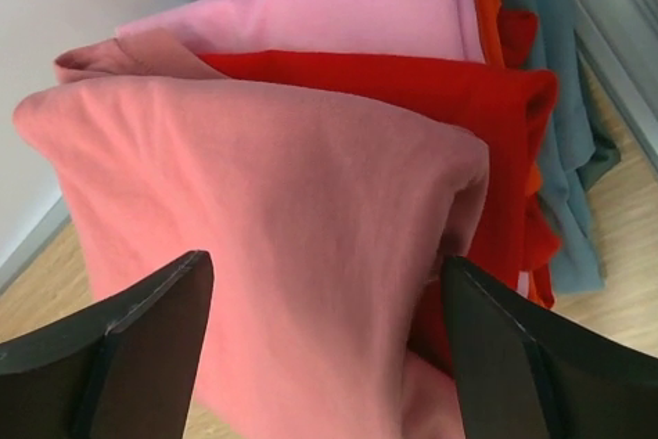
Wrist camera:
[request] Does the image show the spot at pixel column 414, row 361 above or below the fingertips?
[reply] below
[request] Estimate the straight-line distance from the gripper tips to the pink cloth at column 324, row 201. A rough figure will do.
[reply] 2 cm
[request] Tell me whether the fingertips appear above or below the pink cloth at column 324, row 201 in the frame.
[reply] below
